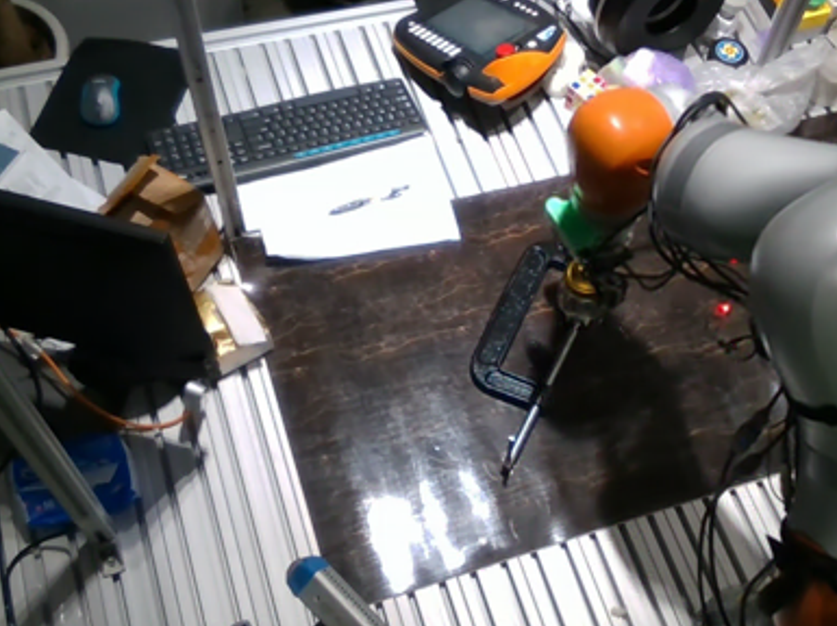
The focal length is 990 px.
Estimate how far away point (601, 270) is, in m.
1.387
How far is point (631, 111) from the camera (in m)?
1.084
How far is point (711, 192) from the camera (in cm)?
93.3
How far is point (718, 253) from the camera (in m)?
0.965
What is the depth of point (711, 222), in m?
0.939
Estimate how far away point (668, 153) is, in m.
0.992
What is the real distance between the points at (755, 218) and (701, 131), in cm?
11.9
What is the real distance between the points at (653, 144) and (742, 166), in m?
0.184
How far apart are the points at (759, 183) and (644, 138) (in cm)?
20.4
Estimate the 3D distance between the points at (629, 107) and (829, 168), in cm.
27.5
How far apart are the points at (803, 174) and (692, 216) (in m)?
0.109
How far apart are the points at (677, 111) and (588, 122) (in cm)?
11.4
